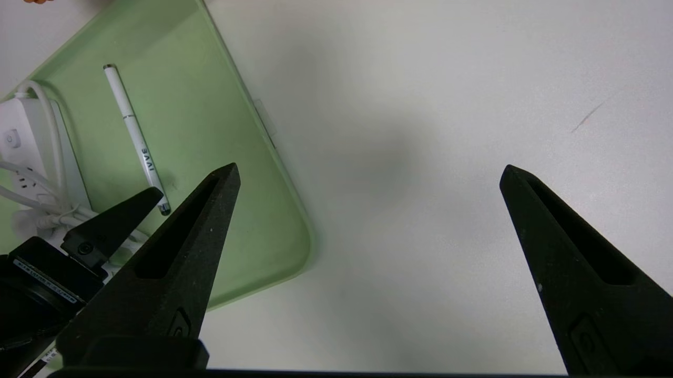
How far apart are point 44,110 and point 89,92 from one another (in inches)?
1.65

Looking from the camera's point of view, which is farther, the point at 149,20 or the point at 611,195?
the point at 149,20

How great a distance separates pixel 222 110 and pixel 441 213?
19.1 centimetres

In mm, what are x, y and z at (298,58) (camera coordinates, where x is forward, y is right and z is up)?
(257, -31, 100)

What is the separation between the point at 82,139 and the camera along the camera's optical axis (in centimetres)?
32.3

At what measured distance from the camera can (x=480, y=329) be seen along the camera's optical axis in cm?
25.2

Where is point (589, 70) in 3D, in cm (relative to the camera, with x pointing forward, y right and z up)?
(20.8, 15.4, 7.5)

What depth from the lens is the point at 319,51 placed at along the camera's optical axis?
25.2cm

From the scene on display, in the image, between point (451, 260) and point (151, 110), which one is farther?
point (151, 110)

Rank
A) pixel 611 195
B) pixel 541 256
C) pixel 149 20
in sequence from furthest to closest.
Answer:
pixel 149 20, pixel 611 195, pixel 541 256

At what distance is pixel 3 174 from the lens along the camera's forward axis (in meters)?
0.358

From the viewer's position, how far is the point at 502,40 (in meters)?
0.219

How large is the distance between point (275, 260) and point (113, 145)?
18.8cm

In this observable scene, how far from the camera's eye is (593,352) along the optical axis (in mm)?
71

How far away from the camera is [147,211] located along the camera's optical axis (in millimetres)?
267

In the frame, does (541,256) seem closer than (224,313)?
Yes

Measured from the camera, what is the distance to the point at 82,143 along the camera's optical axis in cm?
32.4

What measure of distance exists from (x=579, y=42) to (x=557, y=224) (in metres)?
0.182

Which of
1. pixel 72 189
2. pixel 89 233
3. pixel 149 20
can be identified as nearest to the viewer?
pixel 89 233

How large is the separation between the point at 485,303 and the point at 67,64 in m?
0.416

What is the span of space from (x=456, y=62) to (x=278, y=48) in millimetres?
131

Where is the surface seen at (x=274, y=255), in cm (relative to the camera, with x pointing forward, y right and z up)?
(28.8, -5.5, -5.4)

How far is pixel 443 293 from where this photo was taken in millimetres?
255
